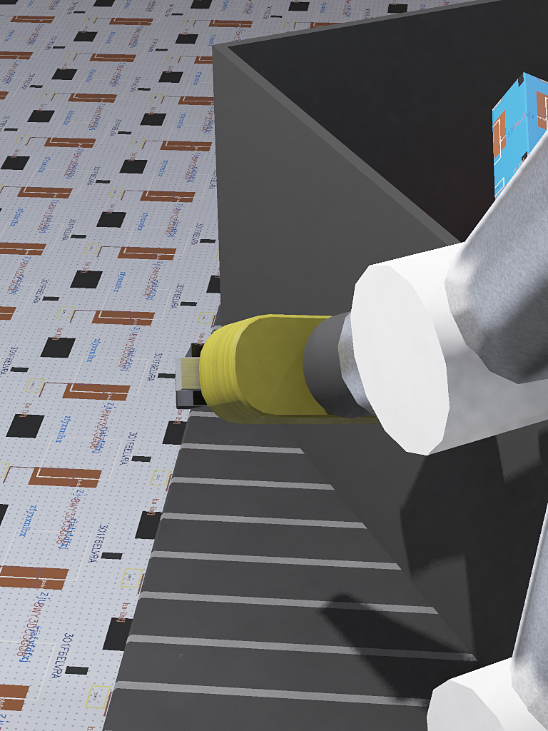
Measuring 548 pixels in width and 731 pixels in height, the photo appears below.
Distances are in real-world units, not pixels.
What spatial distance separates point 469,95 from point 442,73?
28 millimetres

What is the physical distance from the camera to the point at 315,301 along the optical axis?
3.387 feet

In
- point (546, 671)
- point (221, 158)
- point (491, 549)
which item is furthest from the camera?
point (221, 158)

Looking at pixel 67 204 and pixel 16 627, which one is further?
pixel 67 204

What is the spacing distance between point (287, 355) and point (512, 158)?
283mm

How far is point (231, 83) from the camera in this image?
1.08 meters

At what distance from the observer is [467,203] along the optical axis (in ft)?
4.02

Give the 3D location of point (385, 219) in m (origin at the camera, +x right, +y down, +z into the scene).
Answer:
(0.057, -0.075, 0.919)

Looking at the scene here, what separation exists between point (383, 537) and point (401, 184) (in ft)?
0.93

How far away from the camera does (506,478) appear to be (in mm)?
857

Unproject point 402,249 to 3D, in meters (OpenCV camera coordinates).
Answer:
(0.065, -0.059, 0.908)

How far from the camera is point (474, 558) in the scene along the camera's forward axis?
0.91 m

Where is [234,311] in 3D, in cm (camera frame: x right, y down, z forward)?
(-2.6, -3.5, 116.7)

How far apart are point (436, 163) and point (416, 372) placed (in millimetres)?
535

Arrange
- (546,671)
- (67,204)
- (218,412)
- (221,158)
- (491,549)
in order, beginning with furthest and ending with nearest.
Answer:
(67,204)
(221,158)
(491,549)
(218,412)
(546,671)

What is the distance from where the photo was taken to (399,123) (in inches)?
46.15

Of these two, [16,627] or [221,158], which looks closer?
[221,158]

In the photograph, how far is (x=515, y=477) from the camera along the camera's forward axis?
0.85m

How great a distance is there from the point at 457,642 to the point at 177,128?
2.28 meters

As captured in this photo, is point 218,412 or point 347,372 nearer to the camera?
point 347,372

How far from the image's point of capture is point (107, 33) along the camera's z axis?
3556 millimetres

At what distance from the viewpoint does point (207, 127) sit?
314.1 cm

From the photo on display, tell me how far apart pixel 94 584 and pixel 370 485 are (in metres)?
1.05
